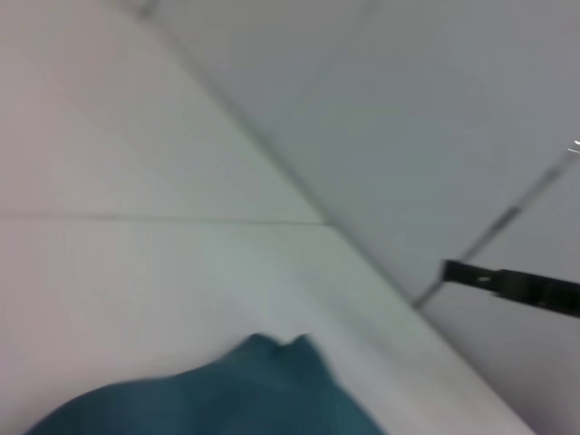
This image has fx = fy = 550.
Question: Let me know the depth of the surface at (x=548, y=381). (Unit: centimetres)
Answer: 75.5

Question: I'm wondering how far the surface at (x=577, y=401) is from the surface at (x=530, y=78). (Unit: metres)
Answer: 0.436

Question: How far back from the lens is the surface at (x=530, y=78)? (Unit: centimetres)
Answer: 75.2

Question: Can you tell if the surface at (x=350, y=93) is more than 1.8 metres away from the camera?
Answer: no

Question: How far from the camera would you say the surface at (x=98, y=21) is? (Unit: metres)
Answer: 0.943

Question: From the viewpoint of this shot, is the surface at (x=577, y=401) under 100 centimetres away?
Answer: yes

